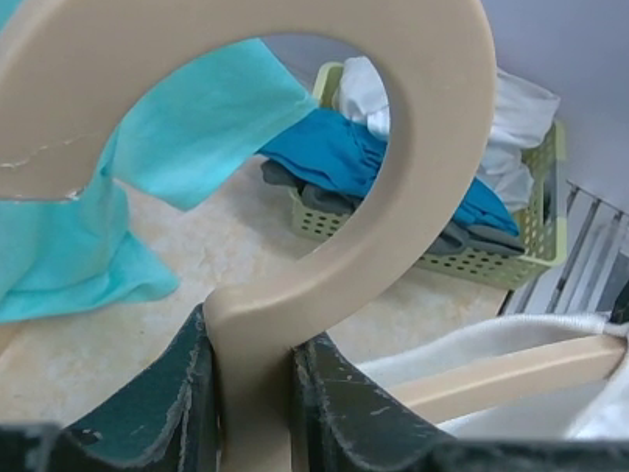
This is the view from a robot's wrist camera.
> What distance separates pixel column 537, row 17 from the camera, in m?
0.682 m
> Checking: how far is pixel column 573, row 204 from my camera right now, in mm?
805 mm
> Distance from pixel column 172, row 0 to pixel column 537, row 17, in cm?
69.1 cm
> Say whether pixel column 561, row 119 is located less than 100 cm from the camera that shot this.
yes
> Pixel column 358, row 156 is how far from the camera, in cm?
63.7 cm
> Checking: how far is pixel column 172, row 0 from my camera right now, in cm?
7.4 cm
